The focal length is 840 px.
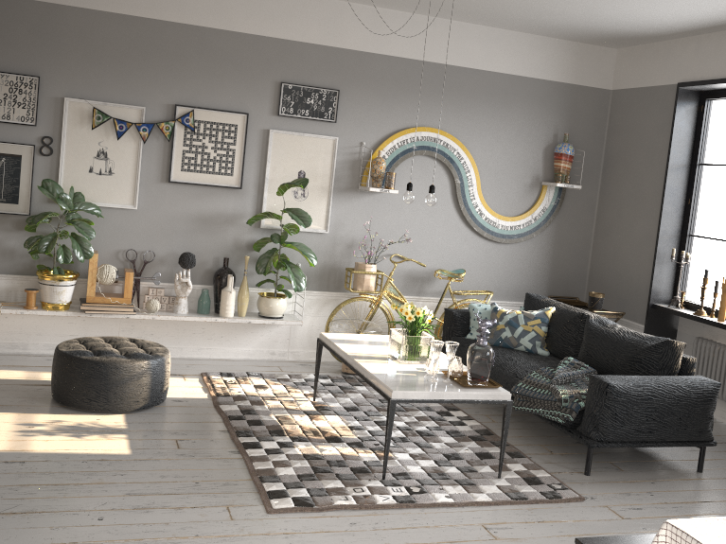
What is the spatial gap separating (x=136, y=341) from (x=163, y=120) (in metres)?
1.81

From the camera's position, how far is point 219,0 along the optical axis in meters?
6.46

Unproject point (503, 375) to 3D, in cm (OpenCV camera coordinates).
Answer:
(98, 72, 588)

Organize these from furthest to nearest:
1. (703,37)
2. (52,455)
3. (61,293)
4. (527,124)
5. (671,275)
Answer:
(527,124) > (671,275) > (703,37) > (61,293) > (52,455)

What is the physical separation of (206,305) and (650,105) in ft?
13.5

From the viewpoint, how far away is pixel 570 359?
18.5 ft

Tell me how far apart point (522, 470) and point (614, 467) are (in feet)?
2.25

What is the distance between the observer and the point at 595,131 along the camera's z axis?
7.69 meters

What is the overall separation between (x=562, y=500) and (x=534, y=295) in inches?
100

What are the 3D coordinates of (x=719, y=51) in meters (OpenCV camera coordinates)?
(2.75, -1.70, 6.39)

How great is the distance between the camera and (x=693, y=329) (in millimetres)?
6923

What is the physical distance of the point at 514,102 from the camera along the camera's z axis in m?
7.39

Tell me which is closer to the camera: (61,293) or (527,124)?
(61,293)

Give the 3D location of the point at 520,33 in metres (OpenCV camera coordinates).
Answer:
(1.39, -2.10, 7.31)

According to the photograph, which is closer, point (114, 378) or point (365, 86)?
point (114, 378)

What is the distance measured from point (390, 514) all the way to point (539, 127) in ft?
14.6

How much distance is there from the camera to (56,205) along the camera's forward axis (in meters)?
6.32

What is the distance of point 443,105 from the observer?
7.18 m

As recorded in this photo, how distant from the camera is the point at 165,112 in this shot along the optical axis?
6.46m

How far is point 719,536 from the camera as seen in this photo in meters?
2.24

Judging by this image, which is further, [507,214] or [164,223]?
[507,214]

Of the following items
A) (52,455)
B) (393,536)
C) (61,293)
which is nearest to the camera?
(393,536)

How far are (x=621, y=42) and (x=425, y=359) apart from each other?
3834 millimetres
